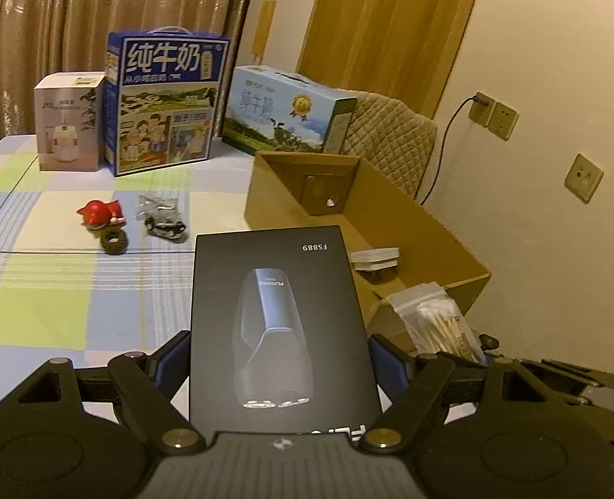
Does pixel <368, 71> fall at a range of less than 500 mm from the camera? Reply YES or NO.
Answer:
NO
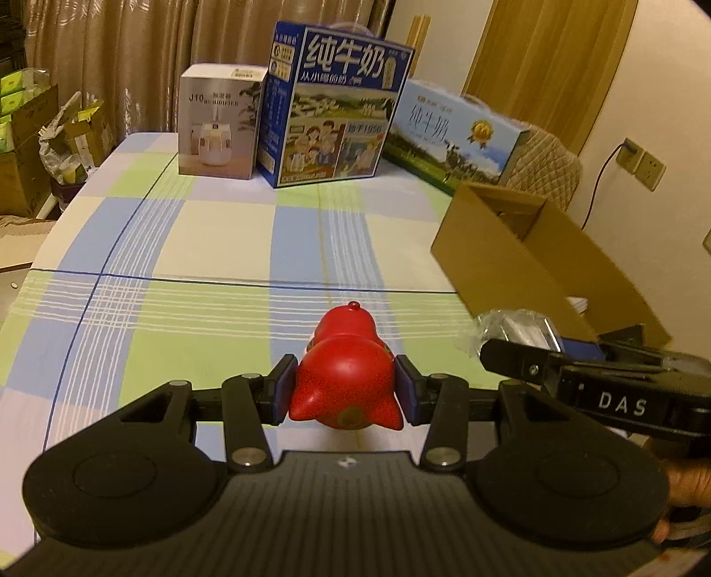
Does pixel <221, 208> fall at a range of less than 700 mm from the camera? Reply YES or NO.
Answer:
YES
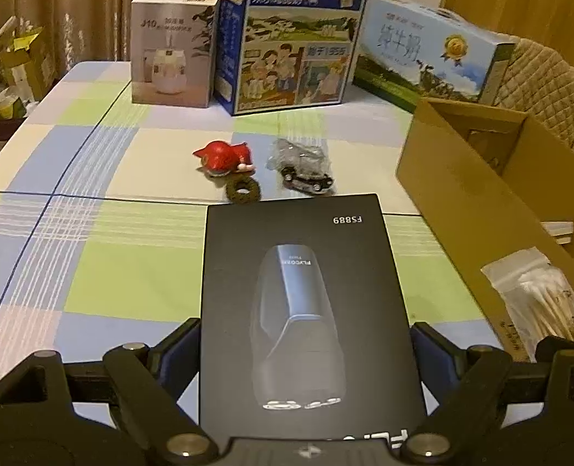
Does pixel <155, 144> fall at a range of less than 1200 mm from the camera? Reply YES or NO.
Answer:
YES
